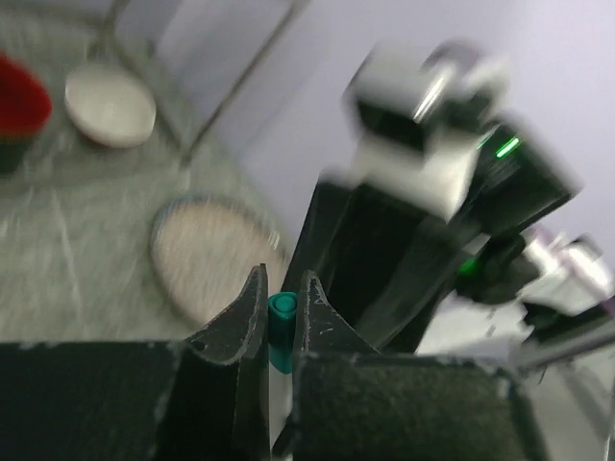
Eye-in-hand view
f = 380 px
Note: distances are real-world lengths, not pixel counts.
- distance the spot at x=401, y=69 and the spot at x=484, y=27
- 22.1 in.
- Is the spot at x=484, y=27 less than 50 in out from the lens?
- Yes.
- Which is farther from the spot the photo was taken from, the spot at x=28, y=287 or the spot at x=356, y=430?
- The spot at x=28, y=287.
